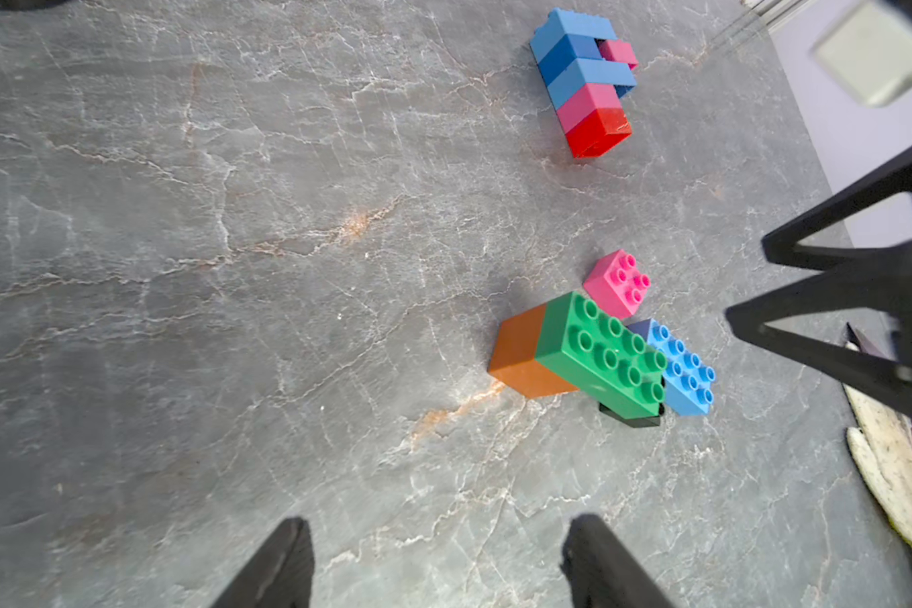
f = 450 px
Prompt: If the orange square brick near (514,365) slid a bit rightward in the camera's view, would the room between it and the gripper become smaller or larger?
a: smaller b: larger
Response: b: larger

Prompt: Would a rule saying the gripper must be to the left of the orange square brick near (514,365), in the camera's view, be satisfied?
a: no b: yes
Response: b: yes

